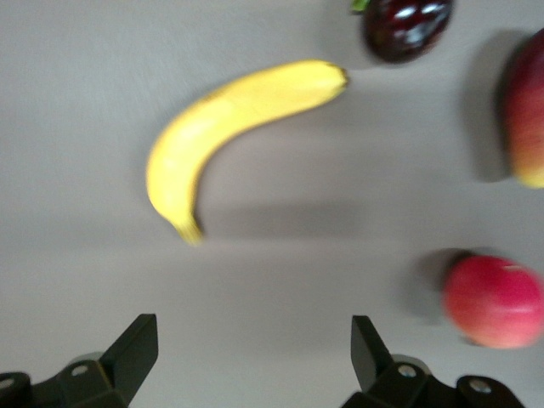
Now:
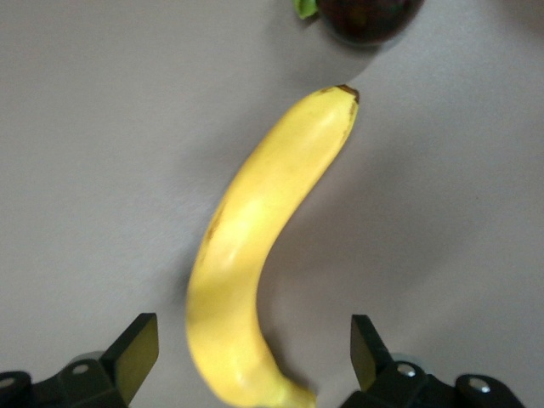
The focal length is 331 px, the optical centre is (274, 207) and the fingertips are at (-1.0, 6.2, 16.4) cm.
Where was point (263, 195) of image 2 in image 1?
[253, 99]
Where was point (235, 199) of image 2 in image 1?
[235, 89]
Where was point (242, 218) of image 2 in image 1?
[233, 103]
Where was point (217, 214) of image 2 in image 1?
[218, 90]
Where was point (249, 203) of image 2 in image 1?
[243, 98]
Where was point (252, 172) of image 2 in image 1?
[255, 81]
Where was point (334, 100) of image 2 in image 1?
[330, 75]
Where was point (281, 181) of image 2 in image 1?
[270, 99]
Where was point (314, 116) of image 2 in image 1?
[313, 76]
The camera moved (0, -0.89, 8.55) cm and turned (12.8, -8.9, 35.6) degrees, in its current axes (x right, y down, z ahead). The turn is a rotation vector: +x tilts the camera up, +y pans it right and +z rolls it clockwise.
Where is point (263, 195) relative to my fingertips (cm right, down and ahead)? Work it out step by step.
Same point in image 1: (253, 99)
Lens distortion: small
With the camera's turn undone = (253, 99) rotated by (-12.8, 8.9, -35.6) degrees = (267, 188)
Disparity in y = 188 - 195 = -7 px, too small to triangulate
Estimated depth ≈ 16.3 cm
Right of the camera = (x - centre x) · depth / focal length = (263 - 274) · 16.3 / 331 = -0.5 cm
Down from the camera = (y - centre y) · depth / focal length = (195 - 207) · 16.3 / 331 = -0.6 cm
From the fingertips = (right, down, depth) - fingertips = (-0.5, -0.6, 16.3) - (-1.0, 6.2, 16.4) = (0.5, -6.8, -0.1) cm
Between the fingers? no
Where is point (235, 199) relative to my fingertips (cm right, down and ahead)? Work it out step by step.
Same point in image 1: (235, 89)
Lens distortion: small
With the camera's turn undone = (235, 89) rotated by (-12.8, 8.9, -35.6) degrees = (248, 191)
Disparity in x = 248 - 235 = 13 px
Pixels from centre = 248 - 274 = -26 px
Depth = (focal length · move right - pixels from centre · move ahead) / disparity = (331 · 0 - (-26) · 8.55) / 13 = (0 - (-222.3)) / 13 = 222.3 / 13 = 17.1 cm
Right of the camera = (x - centre x) · depth / focal length = (235 - 274) · 17.1 / 331 = -2.0 cm
Down from the camera = (y - centre y) · depth / focal length = (199 - 207) · 17.1 / 331 = -0.4 cm
From the fingertips = (right, down, depth) - fingertips = (-2.0, -0.4, 17.1) - (-1.0, 6.2, 16.4) = (-1.0, -6.6, 0.7) cm
Between the fingers? no
